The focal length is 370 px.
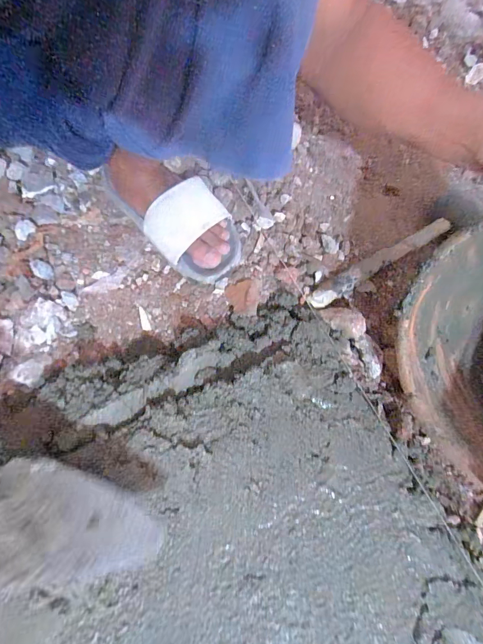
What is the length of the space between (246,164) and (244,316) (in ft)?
0.708

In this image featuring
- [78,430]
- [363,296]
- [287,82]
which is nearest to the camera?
[287,82]

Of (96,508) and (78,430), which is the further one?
(78,430)

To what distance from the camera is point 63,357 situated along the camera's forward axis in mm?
457

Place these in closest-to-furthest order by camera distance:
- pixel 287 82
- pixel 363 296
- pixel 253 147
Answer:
pixel 287 82
pixel 253 147
pixel 363 296

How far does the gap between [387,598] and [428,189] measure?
0.565 m

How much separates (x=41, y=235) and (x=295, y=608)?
0.531 m

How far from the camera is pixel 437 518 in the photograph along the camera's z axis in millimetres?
360

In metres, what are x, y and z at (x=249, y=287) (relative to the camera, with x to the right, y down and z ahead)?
(0.010, -0.045, 0.478)

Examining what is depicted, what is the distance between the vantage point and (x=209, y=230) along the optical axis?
0.501m

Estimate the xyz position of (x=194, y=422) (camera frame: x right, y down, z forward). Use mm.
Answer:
(-50, 106, 386)

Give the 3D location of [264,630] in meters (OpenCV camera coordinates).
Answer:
(0.020, 0.265, 0.314)

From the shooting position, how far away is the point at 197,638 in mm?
311

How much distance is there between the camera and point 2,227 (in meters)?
0.510

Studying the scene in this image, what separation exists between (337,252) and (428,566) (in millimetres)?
385

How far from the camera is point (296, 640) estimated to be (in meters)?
0.311

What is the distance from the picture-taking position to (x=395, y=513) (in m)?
0.356

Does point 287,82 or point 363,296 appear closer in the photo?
point 287,82

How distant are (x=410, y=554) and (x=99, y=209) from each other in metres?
0.575

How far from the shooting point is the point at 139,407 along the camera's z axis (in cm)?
39.7

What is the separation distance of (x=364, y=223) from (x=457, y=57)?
452 millimetres

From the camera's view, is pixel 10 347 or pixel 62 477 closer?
pixel 62 477

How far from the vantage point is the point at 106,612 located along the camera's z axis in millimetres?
315
